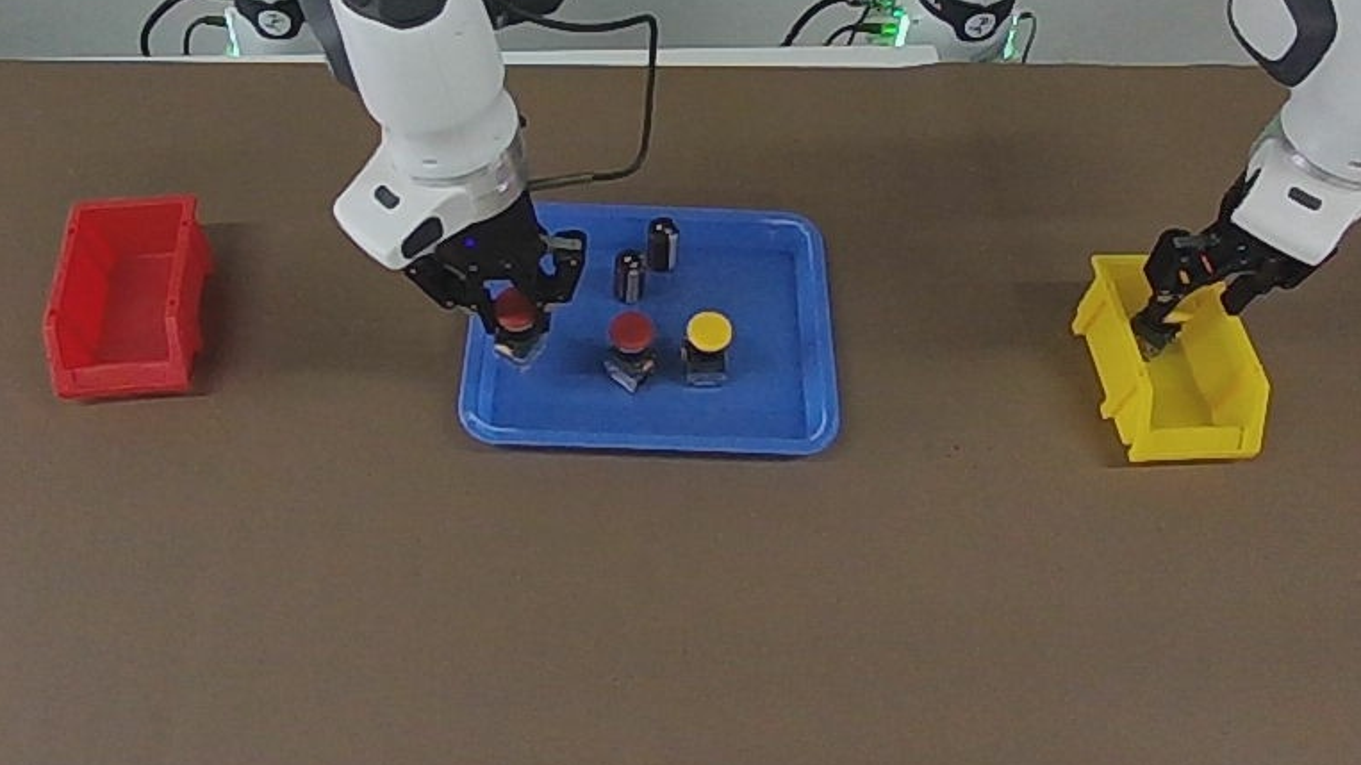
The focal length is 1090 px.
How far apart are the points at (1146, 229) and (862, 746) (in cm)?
60.9
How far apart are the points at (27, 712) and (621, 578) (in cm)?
46.2
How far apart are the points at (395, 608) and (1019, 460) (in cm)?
55.0
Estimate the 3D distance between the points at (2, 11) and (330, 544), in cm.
150.1
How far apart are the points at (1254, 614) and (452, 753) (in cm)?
65.0
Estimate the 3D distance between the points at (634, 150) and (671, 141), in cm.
4.2
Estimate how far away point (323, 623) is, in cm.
87.3
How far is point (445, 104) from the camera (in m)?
0.632
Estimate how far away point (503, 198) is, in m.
0.715
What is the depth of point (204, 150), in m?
1.161
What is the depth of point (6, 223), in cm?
109.5
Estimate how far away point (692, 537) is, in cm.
91.9
